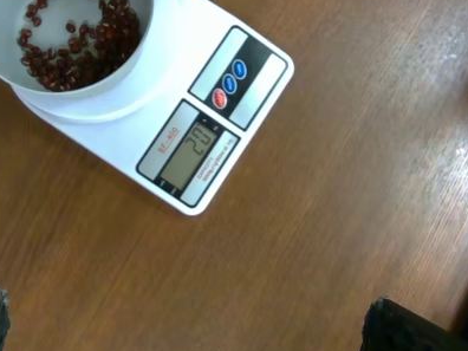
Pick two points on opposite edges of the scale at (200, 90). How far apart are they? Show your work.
Physical span ≈ 15.2 cm
Opposite edges: (102, 159), (208, 1)
Span in the image = √((208 - 102)² + (159 - 1)²) = 190 px
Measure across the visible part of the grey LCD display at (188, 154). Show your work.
Physical span ≈ 5.1 cm
Opposite edges: (170, 182), (206, 128)
Span in the image = √((206 - 170)² + (182 - 128)²) = 65 px
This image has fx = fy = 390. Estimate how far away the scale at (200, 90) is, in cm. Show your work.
Distance from the camera = focal length × physical span / span in the image = 390 × 15.2 / 190 = 31.2 cm
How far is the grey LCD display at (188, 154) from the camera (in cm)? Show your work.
Distance from the camera = focal length × physical span / span in the image = 390 × 5.1 / 65 = 30.6 cm
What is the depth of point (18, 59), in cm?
27.7
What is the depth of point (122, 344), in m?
0.300
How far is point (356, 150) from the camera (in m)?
0.318
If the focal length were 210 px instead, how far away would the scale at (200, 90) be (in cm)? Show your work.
Distance from the camera = focal length × physical span / span in the image = 210 × 15.2 / 190 = 16.8 cm
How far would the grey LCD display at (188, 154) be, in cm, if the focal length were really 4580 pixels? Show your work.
Distance from the camera = focal length × physical span / span in the image = 4580 × 5.1 / 65 = 359.4 cm
